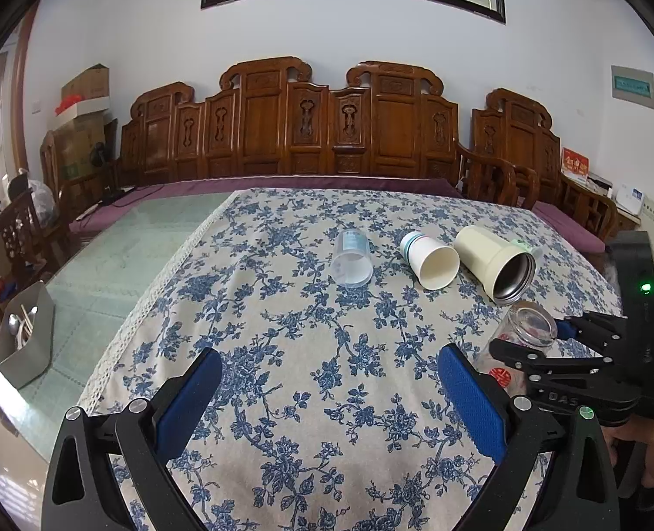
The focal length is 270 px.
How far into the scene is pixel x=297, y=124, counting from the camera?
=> About 1.26 meters
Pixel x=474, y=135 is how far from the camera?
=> About 1.22 meters
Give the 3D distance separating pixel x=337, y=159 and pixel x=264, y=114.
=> About 0.48 meters
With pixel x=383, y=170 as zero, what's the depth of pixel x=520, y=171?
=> About -0.50 meters
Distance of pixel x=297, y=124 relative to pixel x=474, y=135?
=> About 0.98 meters
